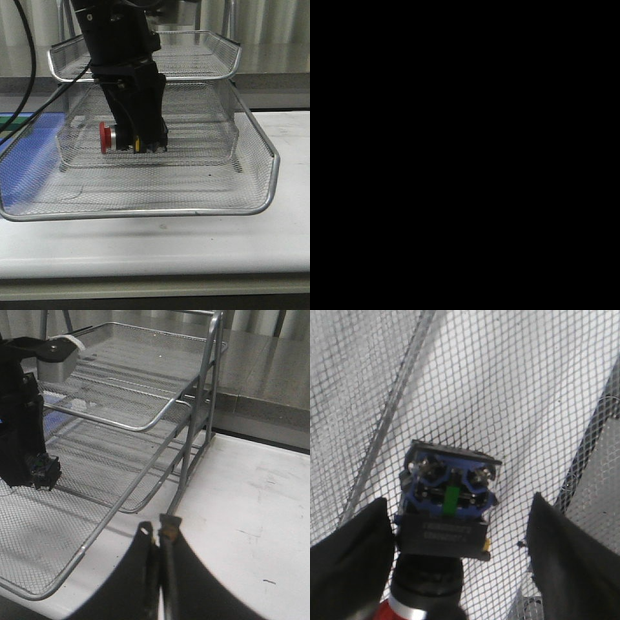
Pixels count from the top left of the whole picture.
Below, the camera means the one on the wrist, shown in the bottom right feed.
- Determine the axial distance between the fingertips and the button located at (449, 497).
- 1.0 centimetres.
